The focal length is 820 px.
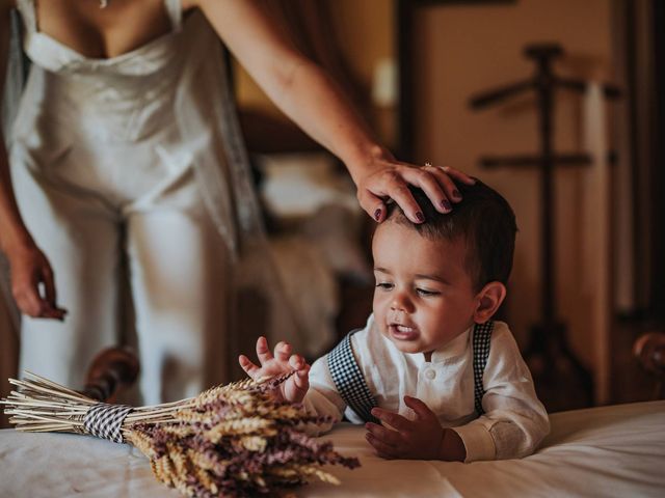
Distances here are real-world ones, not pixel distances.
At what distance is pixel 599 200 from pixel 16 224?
2.26 meters

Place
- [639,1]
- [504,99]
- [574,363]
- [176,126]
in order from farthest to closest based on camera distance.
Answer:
[639,1] > [504,99] > [574,363] > [176,126]

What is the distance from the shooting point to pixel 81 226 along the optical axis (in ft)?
5.29

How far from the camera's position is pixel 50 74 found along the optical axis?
1589 mm

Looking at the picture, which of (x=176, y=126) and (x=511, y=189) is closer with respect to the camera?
(x=176, y=126)

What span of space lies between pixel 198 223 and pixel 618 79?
397cm

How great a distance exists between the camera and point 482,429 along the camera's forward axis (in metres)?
1.02

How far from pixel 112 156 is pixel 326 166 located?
9.81ft

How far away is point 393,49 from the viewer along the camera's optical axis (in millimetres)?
4301

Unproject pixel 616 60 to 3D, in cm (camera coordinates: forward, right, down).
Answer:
(497, 173, -115)

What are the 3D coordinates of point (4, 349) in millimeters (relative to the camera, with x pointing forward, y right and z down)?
(1812, -727, 223)

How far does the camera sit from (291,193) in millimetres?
4477

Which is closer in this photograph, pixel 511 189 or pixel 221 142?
pixel 221 142

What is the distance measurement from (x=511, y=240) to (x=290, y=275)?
2444 millimetres

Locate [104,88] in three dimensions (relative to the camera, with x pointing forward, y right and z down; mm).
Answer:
(1586, -443, -312)

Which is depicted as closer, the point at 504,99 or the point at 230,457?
the point at 230,457

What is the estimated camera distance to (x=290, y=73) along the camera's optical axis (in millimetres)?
1370

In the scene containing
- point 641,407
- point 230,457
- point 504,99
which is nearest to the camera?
point 230,457

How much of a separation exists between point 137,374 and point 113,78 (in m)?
0.57

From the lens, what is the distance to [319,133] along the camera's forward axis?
131cm

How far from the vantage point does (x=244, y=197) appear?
1866mm

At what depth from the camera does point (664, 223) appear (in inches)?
193

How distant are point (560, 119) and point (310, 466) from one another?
12.0 feet
